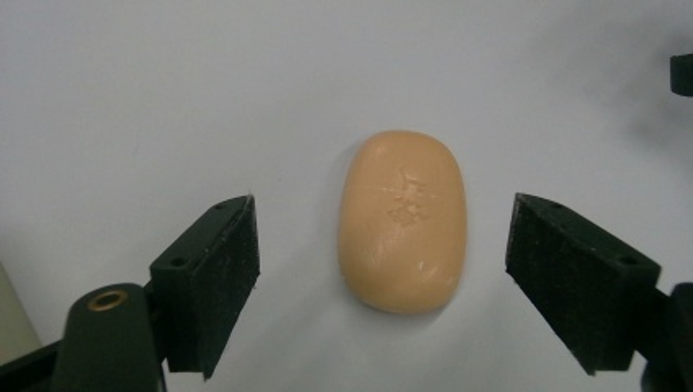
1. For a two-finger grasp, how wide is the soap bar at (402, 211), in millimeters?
54
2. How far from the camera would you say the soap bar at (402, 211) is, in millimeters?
153
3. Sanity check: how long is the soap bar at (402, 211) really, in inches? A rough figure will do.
3
